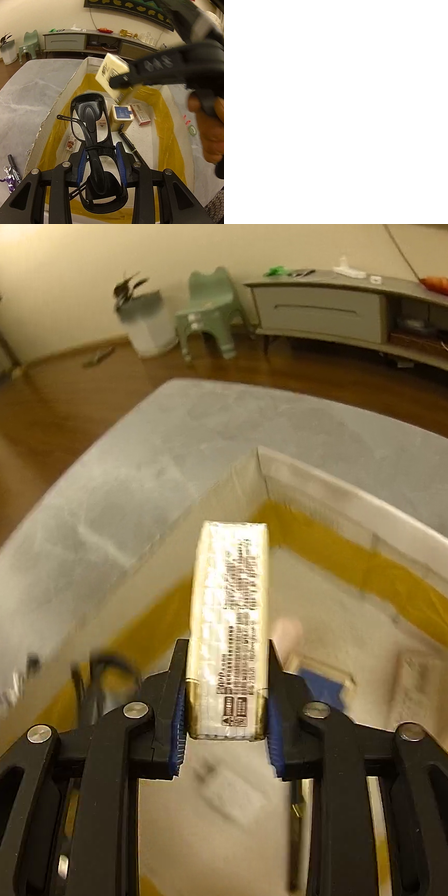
Distance, the spot at pixel (67,50) to the dark pen at (129,141) in mm? Answer: 1551 millimeters
Distance, the white container at (60,103) to the blue-lidded tin at (121,115) in mm? Answer: 137 millimeters
Distance, the spot at pixel (159,34) to the spot at pixel (60,78) in mm? Answer: 1849 millimeters
Distance, the spot at pixel (155,152) to the spot at pixel (130,110) in mm? Answer: 133 millimeters
Distance, the spot at pixel (97,172) to the spot at pixel (120,84) in mm? Answer: 109 millimeters
So how far away from us is the blue-lidded tin at (121,115) in this picture in mm? Answer: 239 millimeters
Assess if the white container at (60,103) is at a larger distance from the camera than the dark pen at (129,141). Write 1 for yes and 0 for no. Answer: 0
What's farther from the viewpoint: the spot at pixel (97,172) or the spot at pixel (130,110)? Answer: the spot at pixel (130,110)
